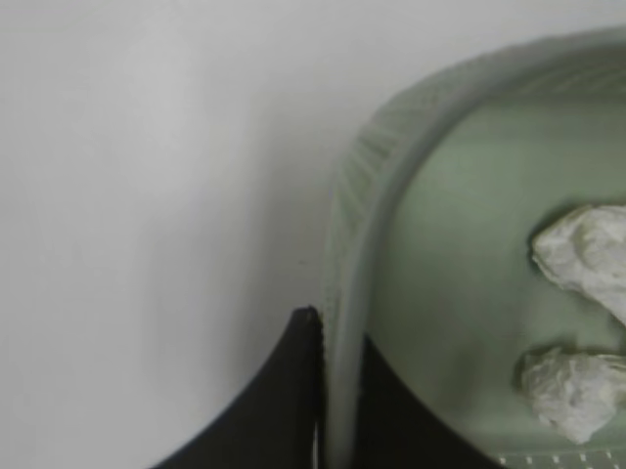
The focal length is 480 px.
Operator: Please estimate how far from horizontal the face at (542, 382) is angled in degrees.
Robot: 23 deg
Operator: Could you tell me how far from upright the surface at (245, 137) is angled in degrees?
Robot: 90 deg
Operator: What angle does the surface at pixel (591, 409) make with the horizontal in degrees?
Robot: 2 deg
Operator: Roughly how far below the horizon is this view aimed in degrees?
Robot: 76 deg
